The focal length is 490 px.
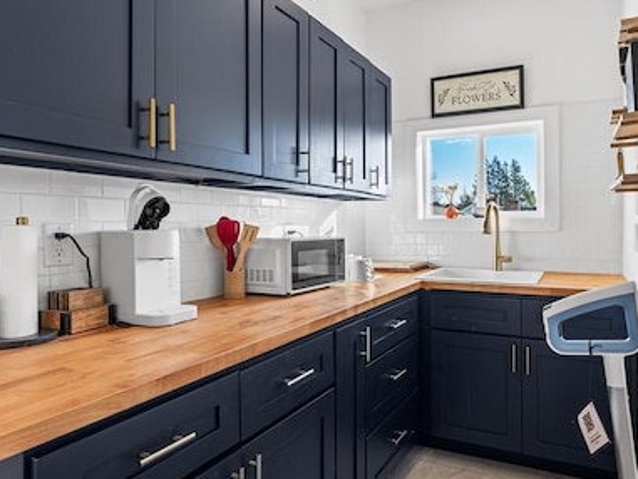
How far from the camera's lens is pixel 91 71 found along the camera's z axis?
1373 millimetres

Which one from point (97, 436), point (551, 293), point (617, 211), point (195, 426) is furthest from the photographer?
point (617, 211)

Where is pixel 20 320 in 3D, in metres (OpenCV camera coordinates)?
(-0.76, 0.21, 1.40)

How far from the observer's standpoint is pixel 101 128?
1.39m

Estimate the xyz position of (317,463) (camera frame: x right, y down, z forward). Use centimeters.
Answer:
(0, 73, 161)

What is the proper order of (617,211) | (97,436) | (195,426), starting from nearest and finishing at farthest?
(97,436), (195,426), (617,211)

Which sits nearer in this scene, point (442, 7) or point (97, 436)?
point (97, 436)

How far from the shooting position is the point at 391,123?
10.2 ft

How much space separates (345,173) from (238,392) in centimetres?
149

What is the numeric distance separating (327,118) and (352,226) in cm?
117

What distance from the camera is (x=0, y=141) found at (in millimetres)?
1197

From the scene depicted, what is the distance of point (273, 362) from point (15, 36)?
3.23 ft

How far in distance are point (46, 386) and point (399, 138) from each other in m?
2.82

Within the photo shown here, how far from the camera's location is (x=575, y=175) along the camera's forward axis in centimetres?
282

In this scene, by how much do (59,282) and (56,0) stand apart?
0.81 metres

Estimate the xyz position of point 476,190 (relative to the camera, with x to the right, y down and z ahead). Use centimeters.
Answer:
(106, -33, 319)

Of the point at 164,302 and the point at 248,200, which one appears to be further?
the point at 248,200

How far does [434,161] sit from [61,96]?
2.52 m

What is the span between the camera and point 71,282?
1.68m

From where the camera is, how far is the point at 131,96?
1473mm

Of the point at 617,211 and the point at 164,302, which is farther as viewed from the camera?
the point at 617,211

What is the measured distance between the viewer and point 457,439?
2.48 meters

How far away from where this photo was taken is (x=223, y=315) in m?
1.78
